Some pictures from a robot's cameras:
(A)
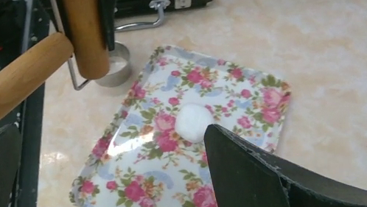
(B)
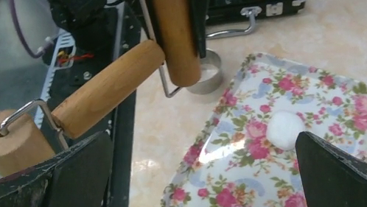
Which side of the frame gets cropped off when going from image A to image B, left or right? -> right
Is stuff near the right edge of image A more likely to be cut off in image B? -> yes
